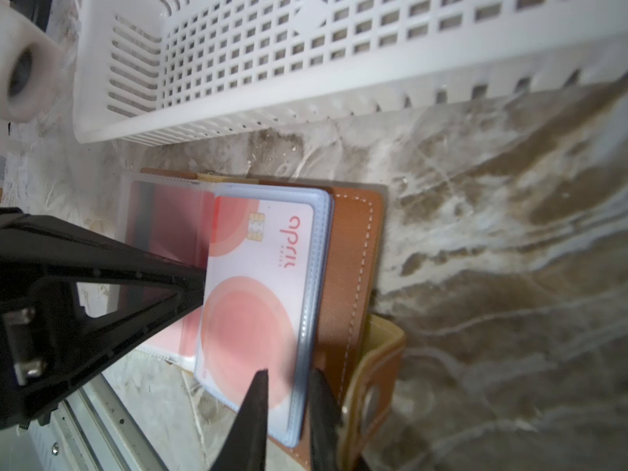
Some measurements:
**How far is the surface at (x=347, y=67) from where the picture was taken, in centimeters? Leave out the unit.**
6.2

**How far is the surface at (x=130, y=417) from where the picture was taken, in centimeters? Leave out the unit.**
18.4

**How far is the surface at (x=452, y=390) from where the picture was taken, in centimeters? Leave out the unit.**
8.7

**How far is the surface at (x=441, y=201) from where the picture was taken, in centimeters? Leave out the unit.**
9.0

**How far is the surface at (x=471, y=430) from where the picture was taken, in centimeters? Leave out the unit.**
8.5

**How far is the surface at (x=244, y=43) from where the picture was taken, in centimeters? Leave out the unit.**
12.9

